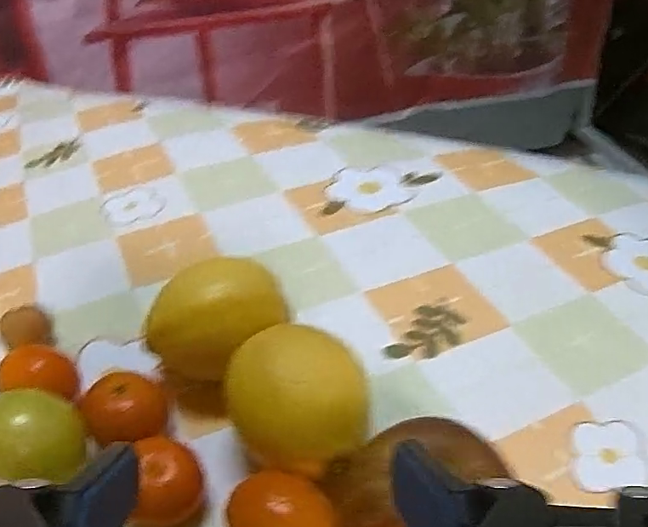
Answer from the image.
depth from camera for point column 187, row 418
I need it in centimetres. 27.7 cm
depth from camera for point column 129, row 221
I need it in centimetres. 39.9 cm
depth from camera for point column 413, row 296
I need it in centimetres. 33.3 cm
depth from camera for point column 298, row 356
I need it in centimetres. 23.8 cm
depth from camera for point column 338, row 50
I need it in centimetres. 99.3 cm
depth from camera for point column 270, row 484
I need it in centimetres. 21.6 cm
